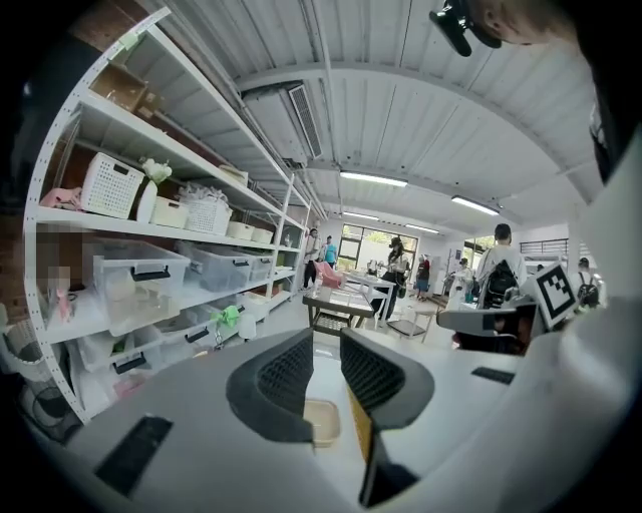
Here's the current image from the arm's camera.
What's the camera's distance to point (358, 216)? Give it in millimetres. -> 5023 mm
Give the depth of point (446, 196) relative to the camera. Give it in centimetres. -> 245.1 cm
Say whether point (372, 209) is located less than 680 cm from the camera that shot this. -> yes
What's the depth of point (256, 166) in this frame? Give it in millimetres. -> 1452 mm
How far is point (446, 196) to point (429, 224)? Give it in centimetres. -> 215.2 cm
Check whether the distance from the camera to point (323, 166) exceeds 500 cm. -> no
